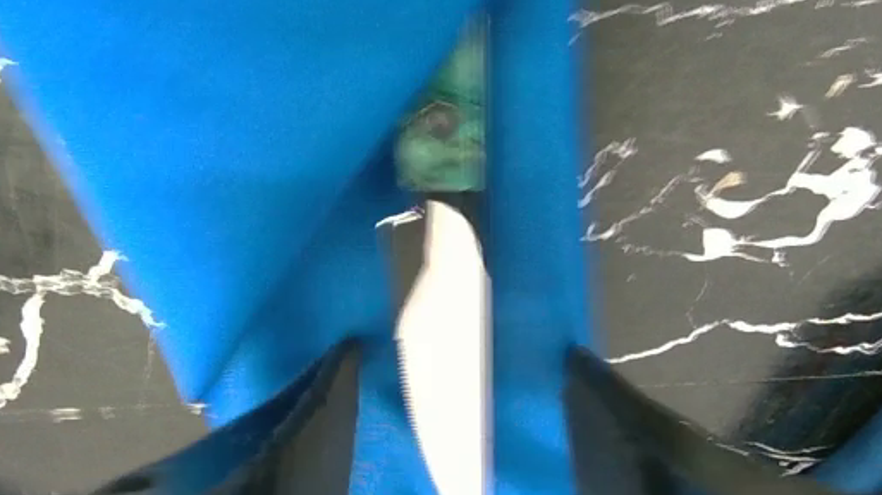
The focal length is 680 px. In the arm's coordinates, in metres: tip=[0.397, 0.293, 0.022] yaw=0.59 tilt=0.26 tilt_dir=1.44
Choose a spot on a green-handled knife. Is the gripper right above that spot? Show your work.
Green-handled knife: at (442, 330)
Where the gripper would land: (457, 356)
Gap right in the image: about -0.004 m
Gap up in the image: about 0.015 m
Image right, in the arm's axes = (cos(yaw), sin(yaw)) = (cos(0.59), sin(0.59)) = (0.831, 0.556)
Image up, in the arm's axes = (-sin(yaw), cos(yaw)) = (-0.556, 0.831)
Move = gap right * image right + gap up * image up = -0.004 * (0.831, 0.556) + 0.015 * (-0.556, 0.831) = (-0.012, 0.010) m
New position = tip + move = (0.397, 0.293) + (-0.012, 0.010) = (0.385, 0.303) m
Distance to move = sqrt((-0.012)^2 + 0.010^2) = 0.016 m
Lined up (within 0.02 m)? 0.016 < 0.02, so yes
